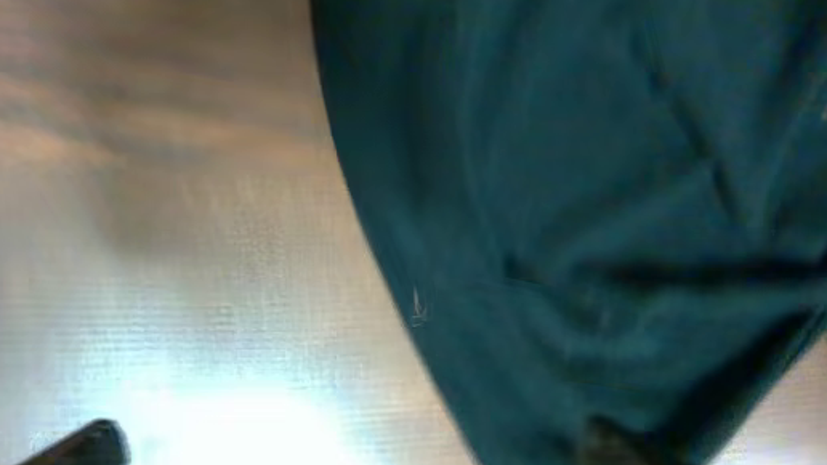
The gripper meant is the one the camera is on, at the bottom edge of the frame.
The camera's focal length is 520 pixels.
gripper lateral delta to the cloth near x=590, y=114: 11.7 centimetres right
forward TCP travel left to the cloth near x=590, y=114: 17.6 centimetres
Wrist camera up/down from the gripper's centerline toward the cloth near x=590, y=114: up
